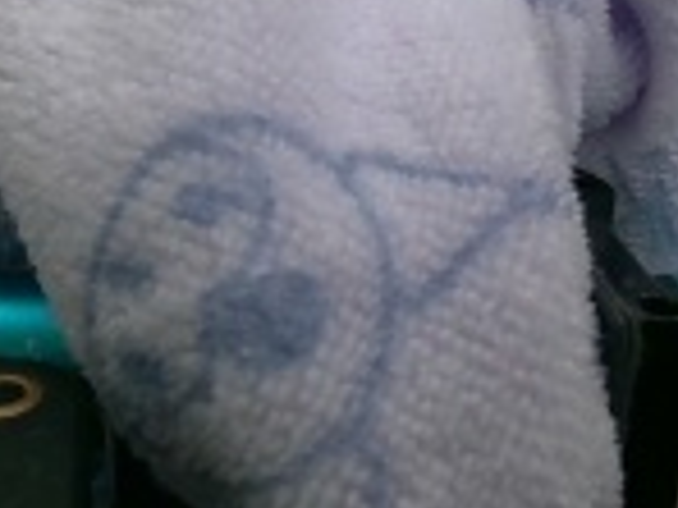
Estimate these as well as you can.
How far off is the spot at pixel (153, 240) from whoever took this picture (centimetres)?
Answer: 7.0cm.
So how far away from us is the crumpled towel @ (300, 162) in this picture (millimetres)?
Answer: 72mm.
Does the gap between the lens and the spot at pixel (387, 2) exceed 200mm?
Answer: No.
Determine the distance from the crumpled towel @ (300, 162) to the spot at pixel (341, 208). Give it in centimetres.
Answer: 0.4cm.
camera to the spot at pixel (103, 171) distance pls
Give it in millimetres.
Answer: 70mm.
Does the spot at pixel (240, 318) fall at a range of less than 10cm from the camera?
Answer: Yes.
